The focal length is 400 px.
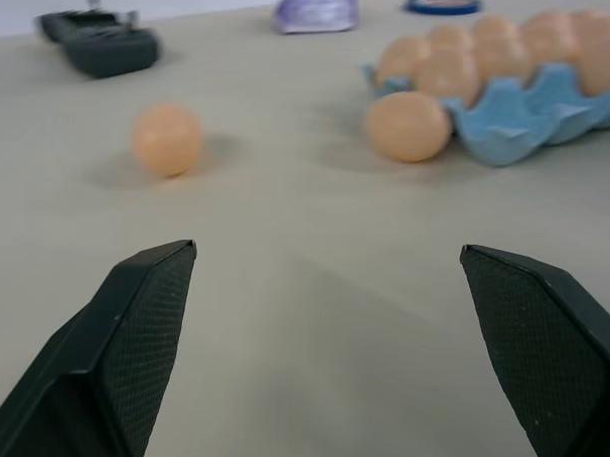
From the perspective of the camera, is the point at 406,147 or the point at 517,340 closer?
the point at 517,340

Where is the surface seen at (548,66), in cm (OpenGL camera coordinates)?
(15.5, 10.3, -25.3)

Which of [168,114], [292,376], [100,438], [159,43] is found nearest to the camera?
[100,438]

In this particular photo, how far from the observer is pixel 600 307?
0.219 ft

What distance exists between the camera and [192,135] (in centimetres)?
22.6

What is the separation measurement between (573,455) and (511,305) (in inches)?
1.06

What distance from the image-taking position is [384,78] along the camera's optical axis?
0.272 meters

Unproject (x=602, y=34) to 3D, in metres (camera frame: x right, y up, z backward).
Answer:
(0.207, 0.135, -0.276)

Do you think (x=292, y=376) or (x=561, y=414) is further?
(x=292, y=376)

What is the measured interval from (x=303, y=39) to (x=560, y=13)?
30.9 centimetres

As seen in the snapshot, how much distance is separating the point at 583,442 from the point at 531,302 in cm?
2.3

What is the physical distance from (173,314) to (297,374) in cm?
5.1

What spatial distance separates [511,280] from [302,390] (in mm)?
67

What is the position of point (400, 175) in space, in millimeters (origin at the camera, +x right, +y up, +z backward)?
(57, 32, -240)

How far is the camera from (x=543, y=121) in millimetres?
230

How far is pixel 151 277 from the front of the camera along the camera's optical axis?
7.4 centimetres

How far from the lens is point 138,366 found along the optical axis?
6.7 centimetres

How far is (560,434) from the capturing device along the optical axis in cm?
6.5

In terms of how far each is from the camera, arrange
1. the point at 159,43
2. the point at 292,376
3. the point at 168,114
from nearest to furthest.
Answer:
the point at 292,376 < the point at 168,114 < the point at 159,43

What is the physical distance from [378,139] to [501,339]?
0.162m

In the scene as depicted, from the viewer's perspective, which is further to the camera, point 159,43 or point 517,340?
point 159,43

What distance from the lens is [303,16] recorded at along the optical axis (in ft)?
1.684

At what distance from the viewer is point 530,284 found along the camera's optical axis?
0.074 meters
